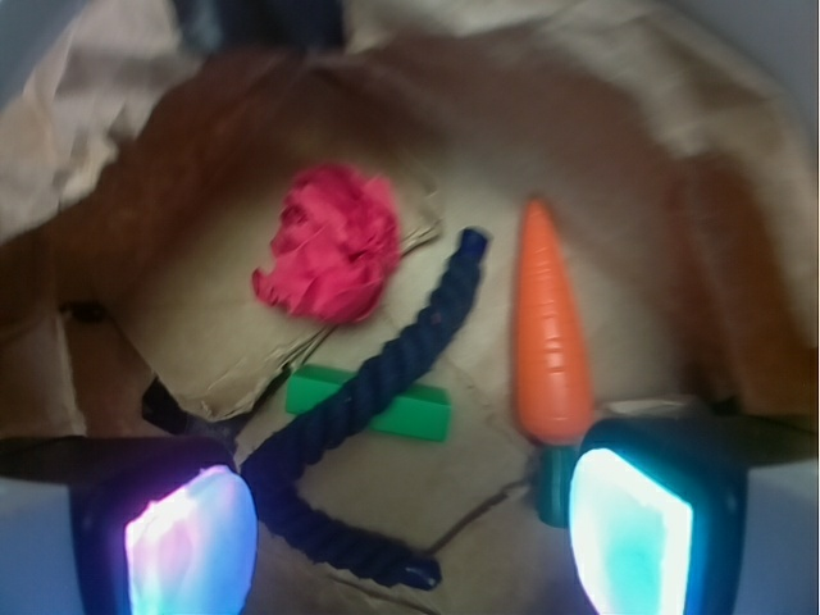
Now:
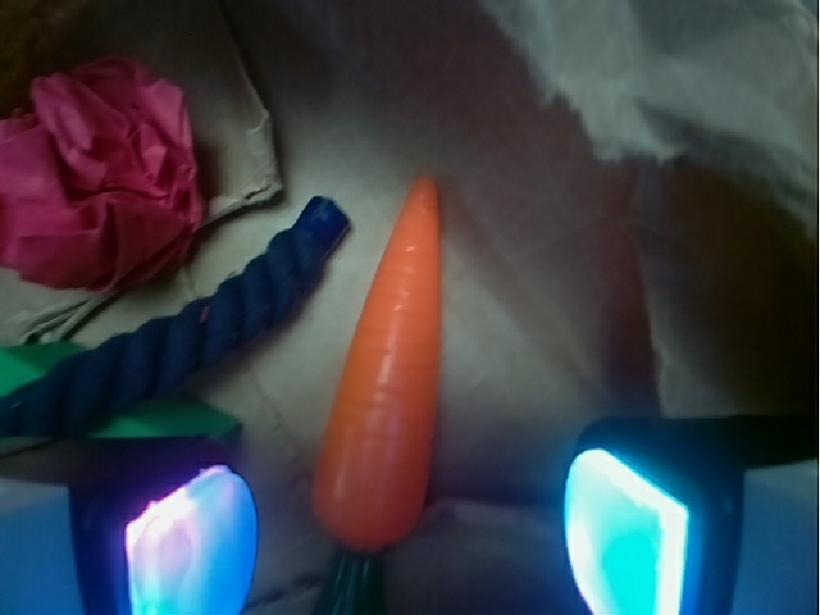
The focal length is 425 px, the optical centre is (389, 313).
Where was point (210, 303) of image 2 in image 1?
[435, 310]
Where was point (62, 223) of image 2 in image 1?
[350, 281]
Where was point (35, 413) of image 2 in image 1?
[361, 399]
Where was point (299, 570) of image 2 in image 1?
[505, 484]
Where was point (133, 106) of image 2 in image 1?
[354, 196]
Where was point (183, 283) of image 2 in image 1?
[382, 306]
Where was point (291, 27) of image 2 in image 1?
[415, 114]
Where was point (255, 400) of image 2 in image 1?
[450, 373]
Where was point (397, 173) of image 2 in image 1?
[512, 199]
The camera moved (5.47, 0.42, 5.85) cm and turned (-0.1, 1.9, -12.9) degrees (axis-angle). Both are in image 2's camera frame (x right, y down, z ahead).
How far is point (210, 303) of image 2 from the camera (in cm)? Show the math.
Match in image 1: (435, 310)
Lens distortion: small
Without the rotation = (435, 310) rotated by (0.1, -1.9, 12.9) degrees = (420, 318)
Parallax in x = 420 - 210 = 210 px
Pixels from centre = 420 - 389 = 31 px
Depth = (focal length · move right - pixels from centre · move ahead) / parallax = (425 · 5.47 - 31 · 5.85) / 210 = (2324.75 - 181.35) / 210 = 2143.4 / 210 = 10.2 cm
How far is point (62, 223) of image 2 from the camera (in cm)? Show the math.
Match in image 1: (350, 281)
Lens distortion: too large to triangulate
Estimated depth ≈ 8.4 cm
